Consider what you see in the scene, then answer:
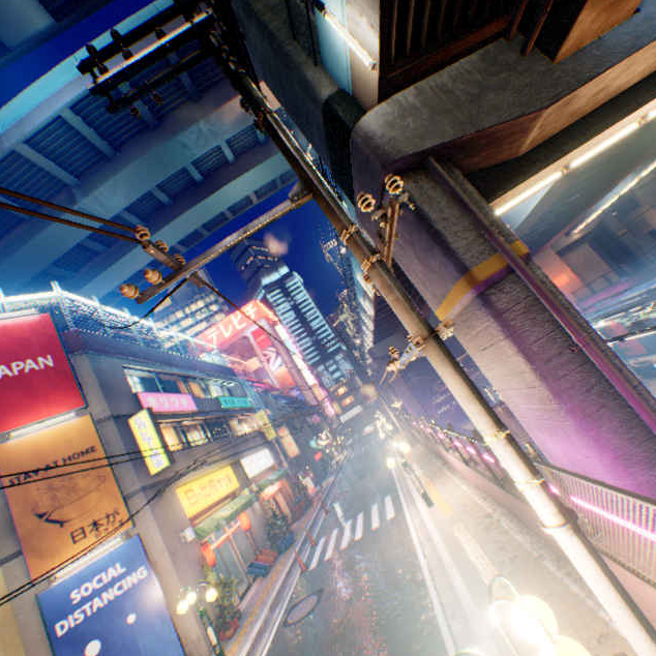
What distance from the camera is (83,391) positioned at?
12595 mm

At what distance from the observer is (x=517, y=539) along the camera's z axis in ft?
22.6

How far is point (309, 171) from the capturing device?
140 inches

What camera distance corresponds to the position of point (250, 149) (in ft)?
83.8

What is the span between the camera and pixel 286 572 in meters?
13.8

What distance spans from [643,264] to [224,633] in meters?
50.0

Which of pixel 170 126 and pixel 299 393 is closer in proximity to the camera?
pixel 170 126

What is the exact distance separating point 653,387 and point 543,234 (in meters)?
16.7

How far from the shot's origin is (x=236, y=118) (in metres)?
21.0

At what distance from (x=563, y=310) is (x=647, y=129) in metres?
24.5

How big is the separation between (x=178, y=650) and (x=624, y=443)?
13326 millimetres

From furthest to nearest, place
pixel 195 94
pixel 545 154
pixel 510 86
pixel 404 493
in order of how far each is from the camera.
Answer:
pixel 195 94, pixel 404 493, pixel 545 154, pixel 510 86

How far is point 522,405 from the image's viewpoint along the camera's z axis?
792 cm

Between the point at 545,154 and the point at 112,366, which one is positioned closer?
the point at 545,154

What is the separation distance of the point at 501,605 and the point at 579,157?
34.5 ft

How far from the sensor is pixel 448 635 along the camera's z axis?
233 inches

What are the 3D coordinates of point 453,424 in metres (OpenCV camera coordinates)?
(20.71, 15.92, 54.38)

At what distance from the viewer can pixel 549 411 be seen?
6.82 metres

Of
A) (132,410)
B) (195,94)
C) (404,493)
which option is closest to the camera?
(132,410)

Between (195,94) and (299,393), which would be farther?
(299,393)

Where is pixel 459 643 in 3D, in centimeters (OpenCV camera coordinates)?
(225, 536, 561)

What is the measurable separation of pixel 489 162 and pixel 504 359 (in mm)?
4809

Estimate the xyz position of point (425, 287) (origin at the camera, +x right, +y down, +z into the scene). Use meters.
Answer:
(2.68, -1.12, 9.07)
